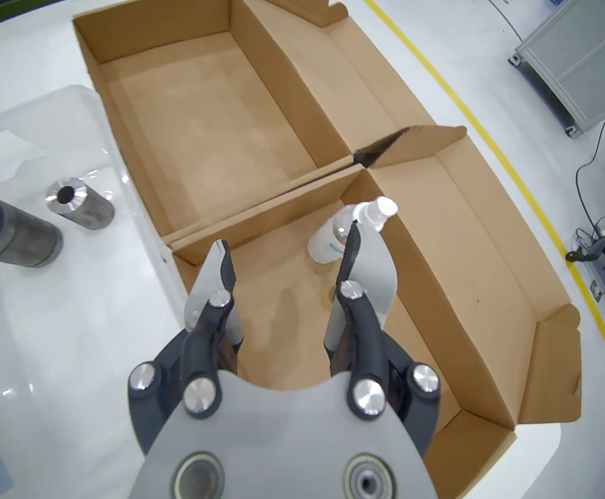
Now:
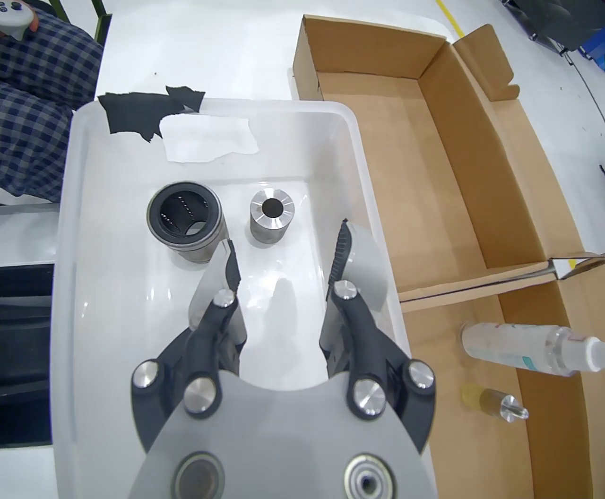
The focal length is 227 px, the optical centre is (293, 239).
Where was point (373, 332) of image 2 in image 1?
on the gripper
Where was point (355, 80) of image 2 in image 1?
[162, 52]
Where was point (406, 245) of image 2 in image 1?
[238, 186]
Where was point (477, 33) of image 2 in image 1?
out of view
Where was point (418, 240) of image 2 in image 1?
[250, 179]
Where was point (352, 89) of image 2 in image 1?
[159, 61]
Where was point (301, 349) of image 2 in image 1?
[153, 307]
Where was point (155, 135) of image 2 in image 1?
out of view
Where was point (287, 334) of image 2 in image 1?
[136, 298]
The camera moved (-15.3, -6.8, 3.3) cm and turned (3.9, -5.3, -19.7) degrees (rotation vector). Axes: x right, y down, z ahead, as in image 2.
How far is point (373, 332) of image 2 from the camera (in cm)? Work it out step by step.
Match in image 1: it moves with the camera, so can't triangulate
Depth ≈ 7.4 cm
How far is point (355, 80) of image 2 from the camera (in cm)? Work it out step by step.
Match in image 1: (162, 52)
Lens distortion: too large to triangulate
Depth ≈ 31.9 cm
